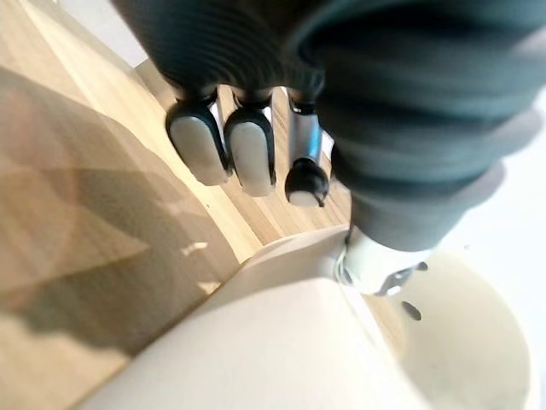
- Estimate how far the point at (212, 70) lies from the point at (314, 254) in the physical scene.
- 6.3 cm
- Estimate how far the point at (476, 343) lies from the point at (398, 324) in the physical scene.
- 4.1 cm
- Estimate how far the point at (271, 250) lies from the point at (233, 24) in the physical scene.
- 7.1 cm
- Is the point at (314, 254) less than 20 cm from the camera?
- yes
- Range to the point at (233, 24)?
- Approximately 5.5 cm.
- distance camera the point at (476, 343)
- The camera is 14.3 cm from the point at (476, 343).
